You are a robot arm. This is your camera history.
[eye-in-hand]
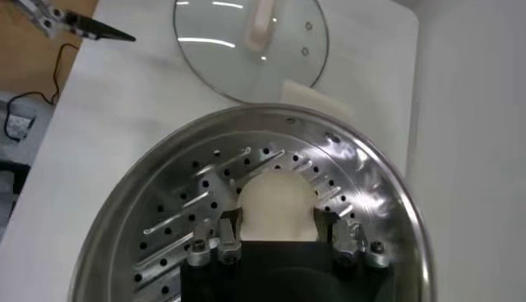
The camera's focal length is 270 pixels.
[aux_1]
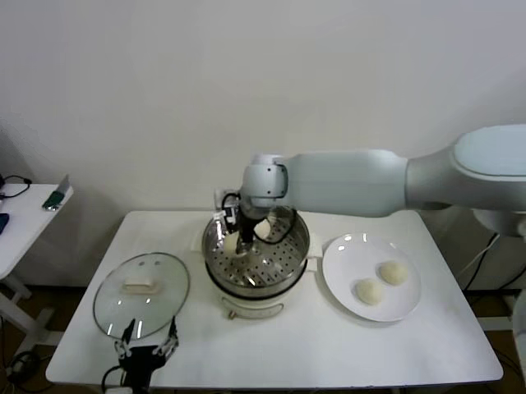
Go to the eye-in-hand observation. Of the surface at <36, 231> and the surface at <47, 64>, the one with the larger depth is the surface at <47, 64>.
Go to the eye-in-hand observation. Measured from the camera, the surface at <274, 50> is 46.8 cm away.
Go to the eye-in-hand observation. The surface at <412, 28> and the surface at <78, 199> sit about 69.3 cm from each other.
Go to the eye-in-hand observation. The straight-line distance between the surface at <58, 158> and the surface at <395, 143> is 55.8 cm.
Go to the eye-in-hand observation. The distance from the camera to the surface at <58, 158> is 36.9 cm.
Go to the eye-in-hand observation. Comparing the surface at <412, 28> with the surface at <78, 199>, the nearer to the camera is the surface at <78, 199>.
